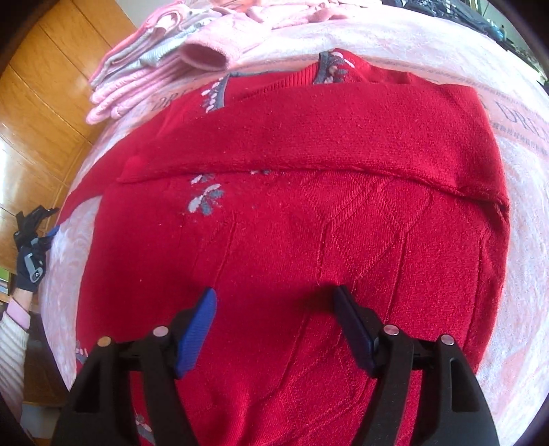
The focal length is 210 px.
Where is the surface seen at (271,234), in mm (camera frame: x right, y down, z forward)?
(-2, 0, 133)

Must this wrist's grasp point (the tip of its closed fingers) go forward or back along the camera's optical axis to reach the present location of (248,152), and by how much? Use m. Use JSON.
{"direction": "forward", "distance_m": 0.026}

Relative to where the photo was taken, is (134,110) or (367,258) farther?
(134,110)

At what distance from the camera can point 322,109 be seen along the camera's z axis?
0.502ft

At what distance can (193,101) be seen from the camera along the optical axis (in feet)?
0.818

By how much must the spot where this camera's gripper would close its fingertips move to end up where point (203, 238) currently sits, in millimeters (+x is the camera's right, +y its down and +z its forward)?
(-53, -34, 18)

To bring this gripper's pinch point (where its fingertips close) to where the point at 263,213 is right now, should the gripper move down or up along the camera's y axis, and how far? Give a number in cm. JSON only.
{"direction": "up", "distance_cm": 5.0}

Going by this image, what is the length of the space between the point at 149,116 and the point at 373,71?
0.387 metres

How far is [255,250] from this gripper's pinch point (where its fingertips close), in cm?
3.0

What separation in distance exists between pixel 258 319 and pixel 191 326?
0.046m

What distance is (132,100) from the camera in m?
0.371

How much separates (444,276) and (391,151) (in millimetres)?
91

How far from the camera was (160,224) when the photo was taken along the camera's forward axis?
0.558 feet

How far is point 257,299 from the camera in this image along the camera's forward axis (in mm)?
122

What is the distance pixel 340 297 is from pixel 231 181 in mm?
114

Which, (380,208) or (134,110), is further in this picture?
(134,110)

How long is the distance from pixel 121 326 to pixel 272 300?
0.156m

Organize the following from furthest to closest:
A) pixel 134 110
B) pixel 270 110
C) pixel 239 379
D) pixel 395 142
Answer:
pixel 134 110, pixel 270 110, pixel 395 142, pixel 239 379

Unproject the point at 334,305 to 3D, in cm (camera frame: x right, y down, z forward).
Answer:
(3.2, 3.8, 10.4)

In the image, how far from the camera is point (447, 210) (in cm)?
10.6

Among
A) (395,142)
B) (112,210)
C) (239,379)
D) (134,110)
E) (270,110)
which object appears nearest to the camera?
(239,379)

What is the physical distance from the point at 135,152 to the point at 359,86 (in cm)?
31.3

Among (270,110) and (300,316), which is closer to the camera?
(300,316)

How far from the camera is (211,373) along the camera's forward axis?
0.112 metres

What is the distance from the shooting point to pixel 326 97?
157 mm

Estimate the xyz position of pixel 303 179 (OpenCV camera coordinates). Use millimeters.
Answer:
(19, -37, 139)

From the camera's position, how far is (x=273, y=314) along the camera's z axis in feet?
0.379
